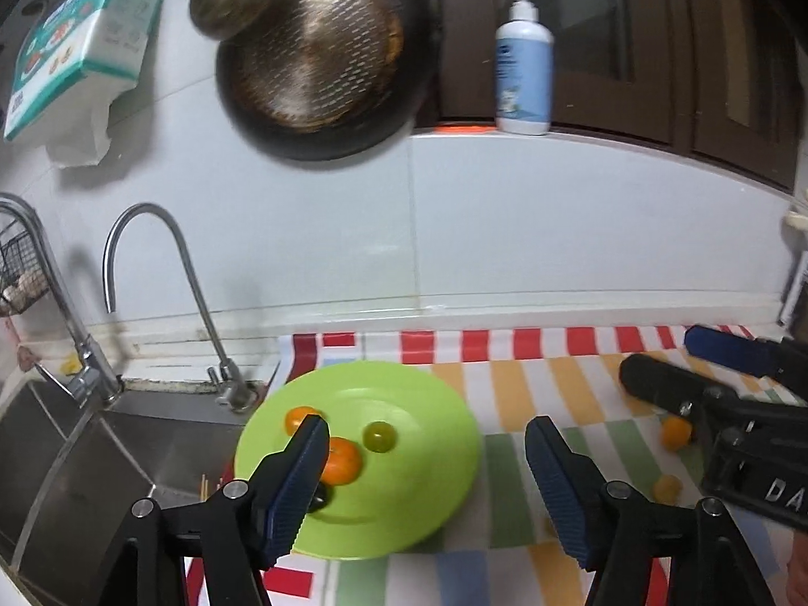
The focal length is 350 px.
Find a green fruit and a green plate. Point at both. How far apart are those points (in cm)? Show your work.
Green fruit: pixel (379, 435), depth: about 28.8 cm
Green plate: pixel (431, 456), depth: about 28.8 cm
Difference in the image plane: about 4.8 cm
Depth difference = 28.8 - 28.8 = 0.0 cm
Straight-line distance = sqrt(difference in the image plane^2 + depth difference^2) = sqrt(4.8^2 + 0.0^2) = 4.8 cm
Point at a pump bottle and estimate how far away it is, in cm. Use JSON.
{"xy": [522, 64], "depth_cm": 26.9}
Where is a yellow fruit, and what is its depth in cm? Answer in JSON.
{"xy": [667, 488], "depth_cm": 21.9}
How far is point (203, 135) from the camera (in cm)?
28.4
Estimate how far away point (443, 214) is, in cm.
35.8
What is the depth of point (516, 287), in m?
0.41
